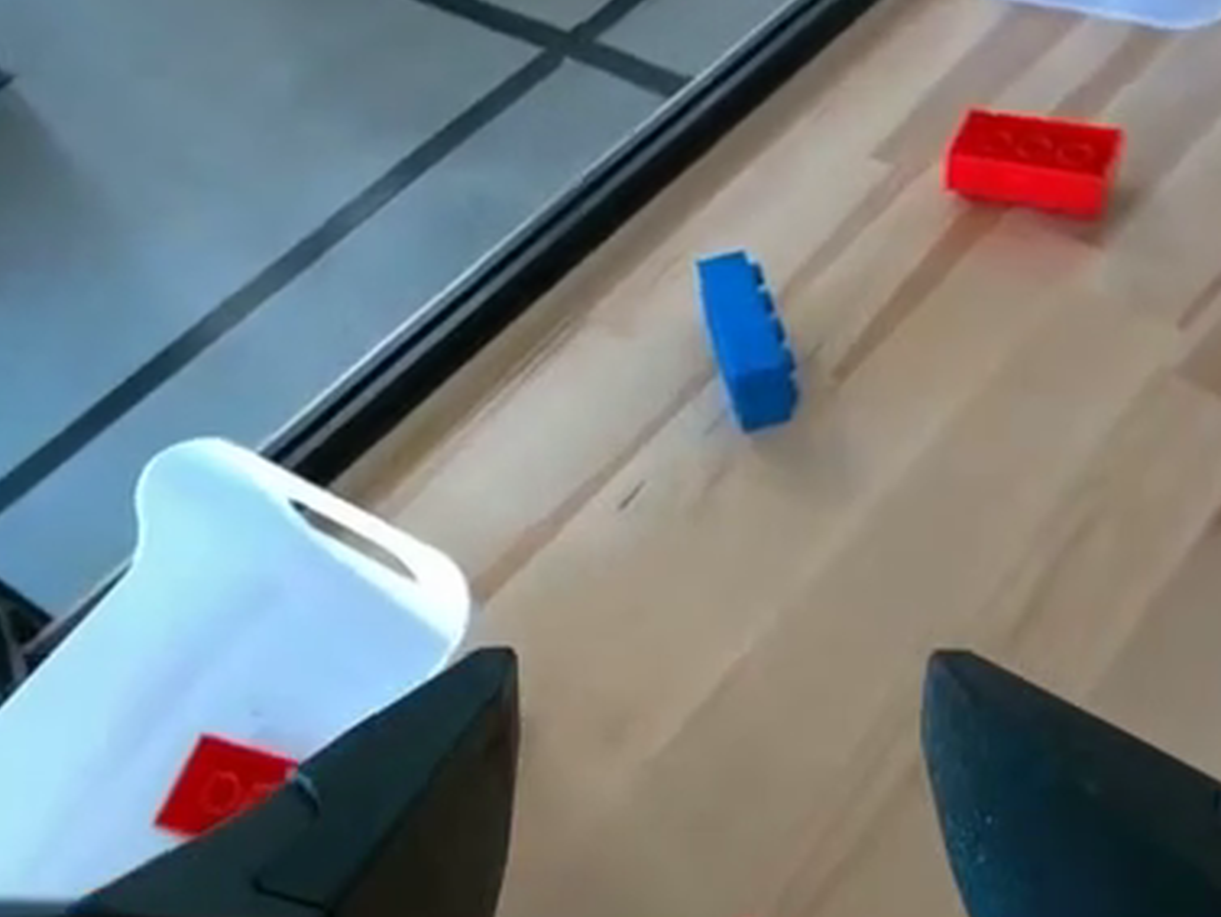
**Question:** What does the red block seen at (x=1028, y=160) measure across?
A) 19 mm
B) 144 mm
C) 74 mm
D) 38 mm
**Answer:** D)

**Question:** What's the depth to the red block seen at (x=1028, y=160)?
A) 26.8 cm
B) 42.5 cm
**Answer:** B)

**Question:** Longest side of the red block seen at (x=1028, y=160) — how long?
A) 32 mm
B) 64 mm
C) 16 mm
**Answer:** B)

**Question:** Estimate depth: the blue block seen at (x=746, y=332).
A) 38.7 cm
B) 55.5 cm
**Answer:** A)

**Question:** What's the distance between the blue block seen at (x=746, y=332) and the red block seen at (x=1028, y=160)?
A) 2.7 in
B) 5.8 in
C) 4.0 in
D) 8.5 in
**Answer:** B)

